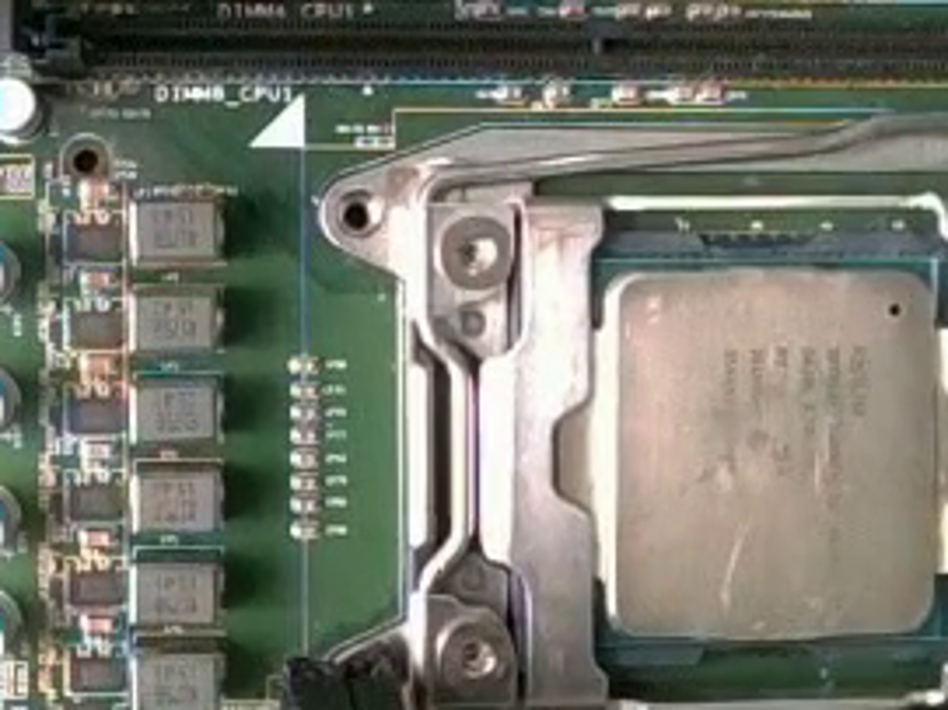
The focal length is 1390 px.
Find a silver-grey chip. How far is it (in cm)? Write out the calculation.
Position in the image: (169, 498)
Endpoints: (131, 500), (222, 500)
Span in the image = 222 − 131 = 91 px
Real span ≈ 1.0 cm
Depth = focal length × real span / span in the image = 1390 × 1.0 / 91 = 15.3 cm
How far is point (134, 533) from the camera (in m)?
0.164
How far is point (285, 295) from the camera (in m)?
0.167
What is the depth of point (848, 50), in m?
0.167
